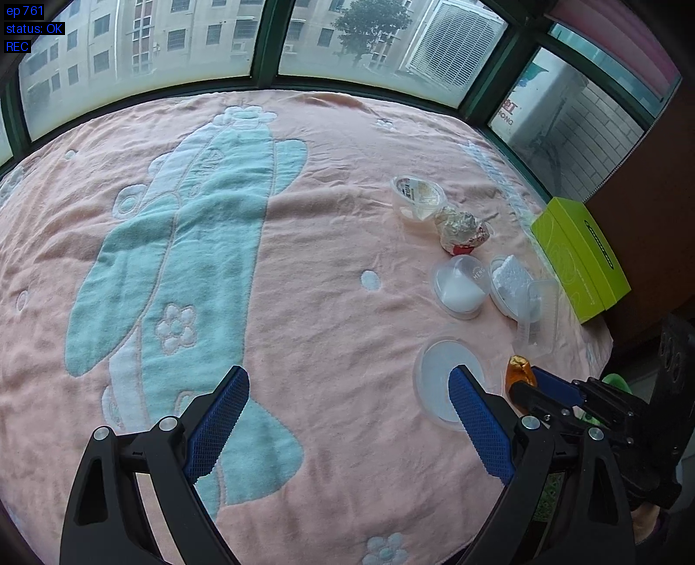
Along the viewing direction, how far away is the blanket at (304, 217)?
Approx. 10.1 inches.
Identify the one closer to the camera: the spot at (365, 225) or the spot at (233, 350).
The spot at (233, 350).
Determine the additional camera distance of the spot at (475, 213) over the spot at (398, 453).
Approx. 7.3 inches.
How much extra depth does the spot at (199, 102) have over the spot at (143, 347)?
Approx. 6.5 inches.
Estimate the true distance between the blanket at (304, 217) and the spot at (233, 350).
Approx. 5.7 inches.
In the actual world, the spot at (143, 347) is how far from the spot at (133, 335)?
Approx. 0.6 inches.
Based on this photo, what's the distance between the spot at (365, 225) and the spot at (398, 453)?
Approx. 8.6 inches.
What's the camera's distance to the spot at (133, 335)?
Approx. 6.2 inches.
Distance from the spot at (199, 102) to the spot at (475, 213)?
Approx. 19.8 inches.
